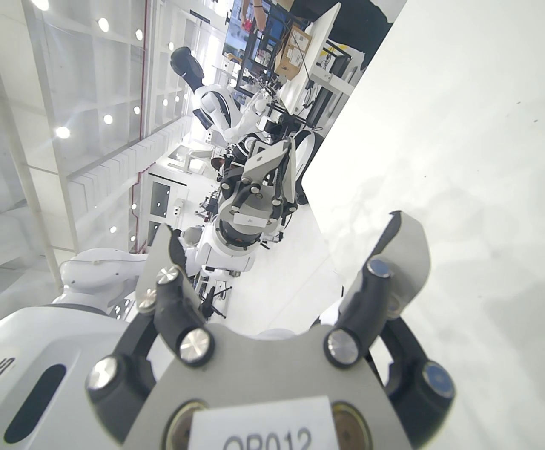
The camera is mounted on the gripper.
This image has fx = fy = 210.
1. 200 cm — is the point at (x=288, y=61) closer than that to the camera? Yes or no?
Yes.
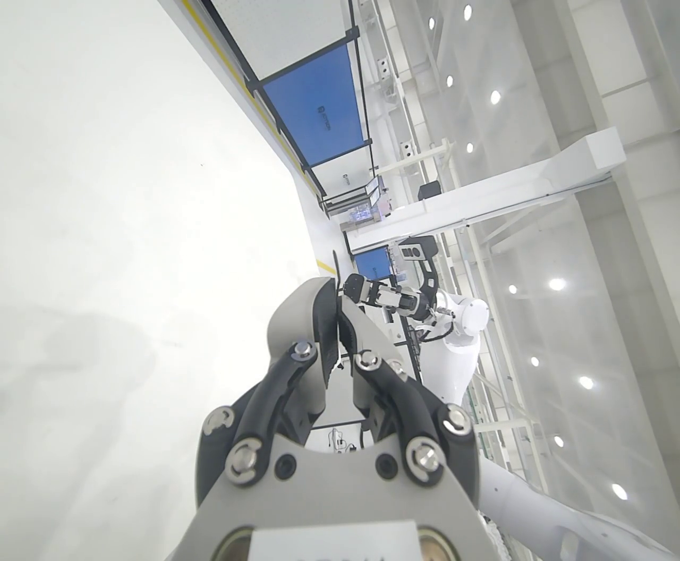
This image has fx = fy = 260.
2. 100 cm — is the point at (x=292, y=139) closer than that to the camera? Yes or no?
No.
